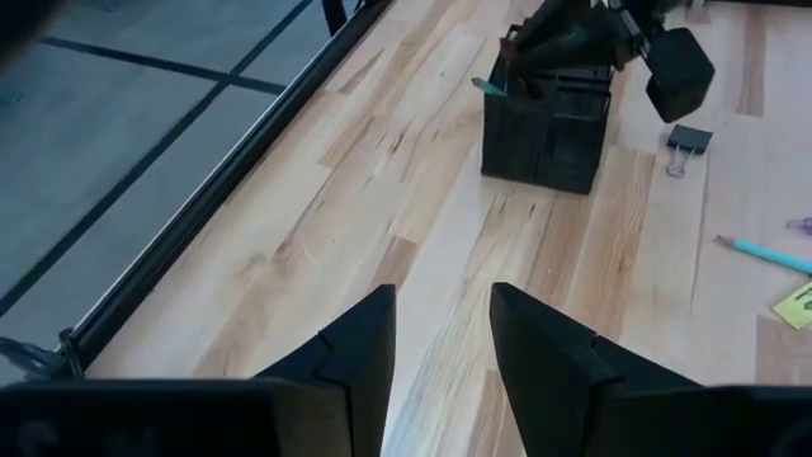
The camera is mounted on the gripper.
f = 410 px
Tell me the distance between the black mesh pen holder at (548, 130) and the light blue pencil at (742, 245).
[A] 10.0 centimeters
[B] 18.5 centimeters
[B]
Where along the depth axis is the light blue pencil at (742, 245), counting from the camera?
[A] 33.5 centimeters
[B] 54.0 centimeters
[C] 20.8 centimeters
[A]
